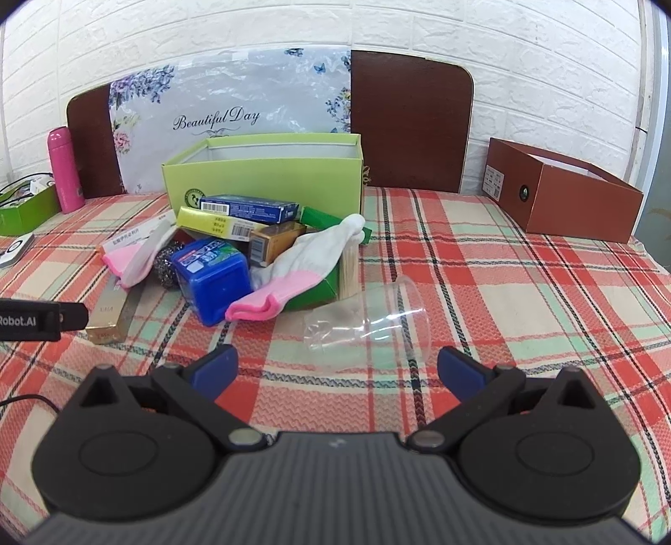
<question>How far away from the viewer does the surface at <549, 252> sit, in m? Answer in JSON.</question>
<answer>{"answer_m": 0.366}</answer>
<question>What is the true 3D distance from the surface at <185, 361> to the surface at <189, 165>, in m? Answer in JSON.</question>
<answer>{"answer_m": 0.270}</answer>
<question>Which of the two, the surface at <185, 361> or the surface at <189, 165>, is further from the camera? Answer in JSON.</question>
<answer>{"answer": "surface at <189, 165>"}</answer>
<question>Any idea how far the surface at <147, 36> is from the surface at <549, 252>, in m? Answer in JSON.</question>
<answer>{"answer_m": 0.794}</answer>
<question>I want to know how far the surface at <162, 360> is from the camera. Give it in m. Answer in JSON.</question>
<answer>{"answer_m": 0.216}</answer>
